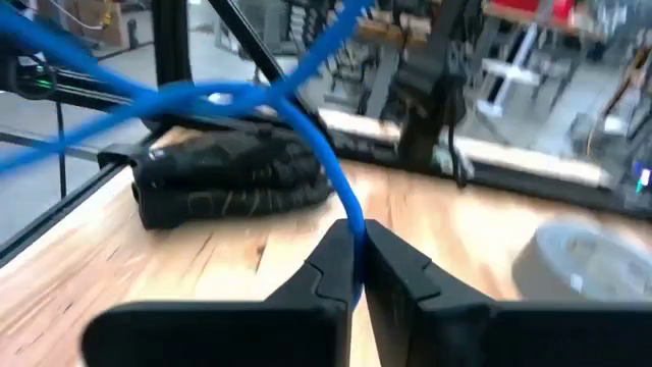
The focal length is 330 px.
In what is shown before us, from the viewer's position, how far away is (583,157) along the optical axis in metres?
2.925

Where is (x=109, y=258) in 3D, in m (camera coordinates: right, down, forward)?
(-0.179, 0.063, 0.272)

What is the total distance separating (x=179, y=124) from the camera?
0.479 metres

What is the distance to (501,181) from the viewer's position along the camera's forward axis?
0.485 metres

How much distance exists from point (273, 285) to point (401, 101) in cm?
30.5

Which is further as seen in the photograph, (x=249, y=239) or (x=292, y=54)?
(x=292, y=54)

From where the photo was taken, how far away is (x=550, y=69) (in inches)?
154.85

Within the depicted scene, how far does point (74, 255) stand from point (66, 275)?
0.071ft

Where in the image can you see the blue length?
(305,121)

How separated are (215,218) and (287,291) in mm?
291

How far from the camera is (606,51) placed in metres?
3.778

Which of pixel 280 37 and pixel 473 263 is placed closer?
pixel 473 263

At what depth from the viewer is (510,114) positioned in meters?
3.602

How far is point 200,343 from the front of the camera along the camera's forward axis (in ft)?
0.115

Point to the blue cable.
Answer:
[359,237]

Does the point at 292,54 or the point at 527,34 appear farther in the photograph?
the point at 527,34

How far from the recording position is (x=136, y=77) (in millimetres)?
2602

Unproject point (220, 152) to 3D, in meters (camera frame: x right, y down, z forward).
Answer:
(-0.106, -0.030, 0.335)

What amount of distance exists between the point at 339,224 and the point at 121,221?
0.946 feet
